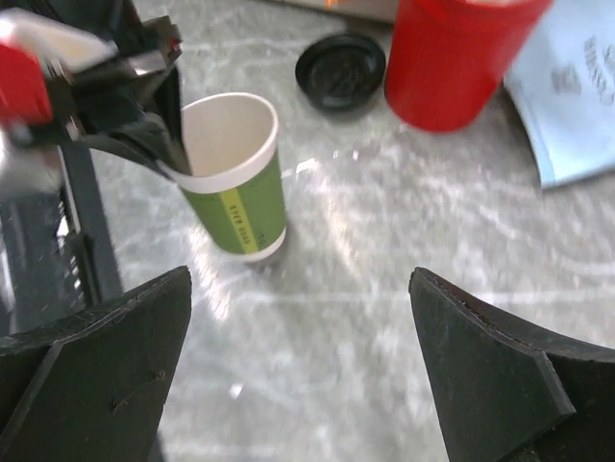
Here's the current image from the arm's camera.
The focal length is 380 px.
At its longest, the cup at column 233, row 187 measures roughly 12.2 cm.
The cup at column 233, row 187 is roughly 7.0 cm across.
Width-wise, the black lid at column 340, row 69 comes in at 9.2 cm.
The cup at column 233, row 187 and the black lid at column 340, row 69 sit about 22.3 cm from each other.
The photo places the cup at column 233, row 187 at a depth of 24.3 cm.
